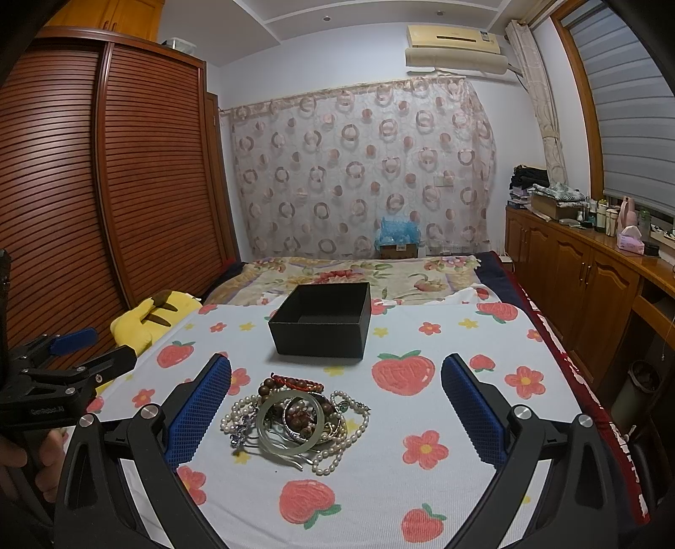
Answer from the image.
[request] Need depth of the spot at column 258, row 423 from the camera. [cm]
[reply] 23.0
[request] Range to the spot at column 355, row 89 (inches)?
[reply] 67.7
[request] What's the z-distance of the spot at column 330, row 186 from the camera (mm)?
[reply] 2106
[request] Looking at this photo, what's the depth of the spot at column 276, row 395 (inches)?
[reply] 10.1
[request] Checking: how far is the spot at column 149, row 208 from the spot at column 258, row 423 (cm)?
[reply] 107.4
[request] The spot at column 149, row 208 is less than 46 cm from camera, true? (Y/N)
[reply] N.
